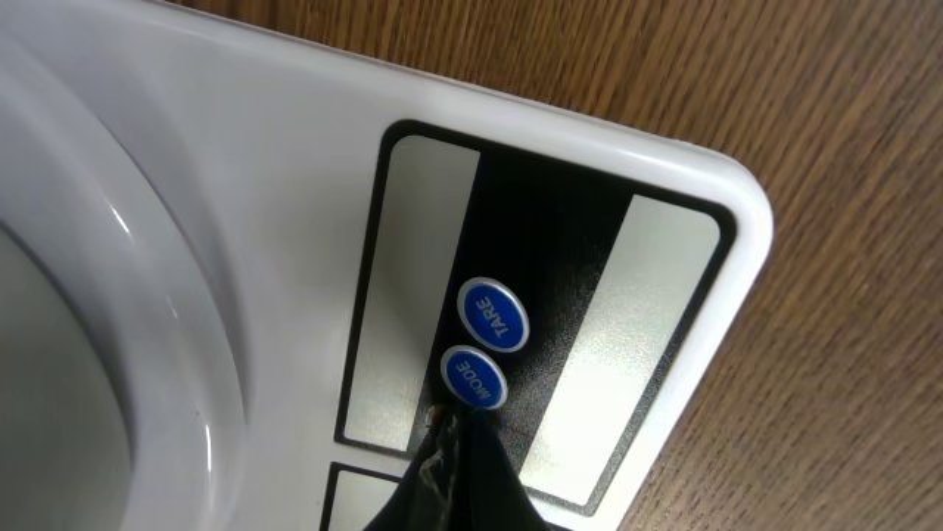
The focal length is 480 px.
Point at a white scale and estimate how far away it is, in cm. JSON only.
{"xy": [251, 177], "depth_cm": 8.2}
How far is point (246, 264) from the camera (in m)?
0.09
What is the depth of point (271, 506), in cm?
11.1
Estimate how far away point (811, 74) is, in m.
0.07
